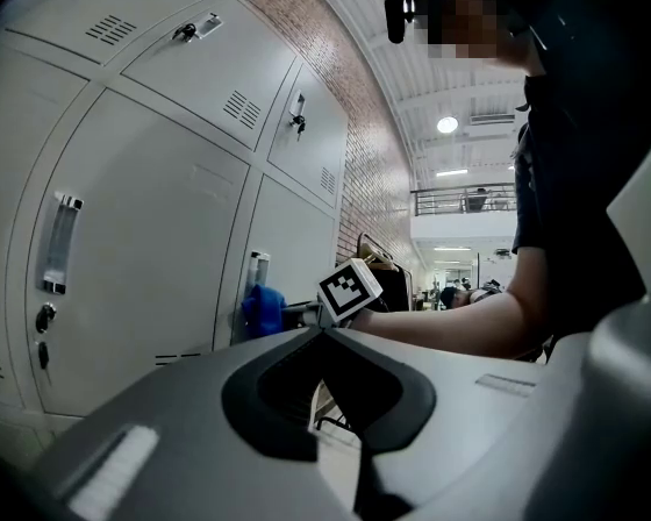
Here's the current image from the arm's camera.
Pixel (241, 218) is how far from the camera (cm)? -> Approximately 26.3 centimeters.
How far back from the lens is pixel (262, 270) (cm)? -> 30.3 centimeters from the camera.
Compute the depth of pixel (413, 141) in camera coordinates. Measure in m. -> It's about 3.924 meters away.
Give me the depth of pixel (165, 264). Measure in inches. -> Somewhere near 6.9 inches.
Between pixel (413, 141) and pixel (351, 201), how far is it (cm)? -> I get 418.5 centimeters.
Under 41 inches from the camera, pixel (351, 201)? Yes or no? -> no
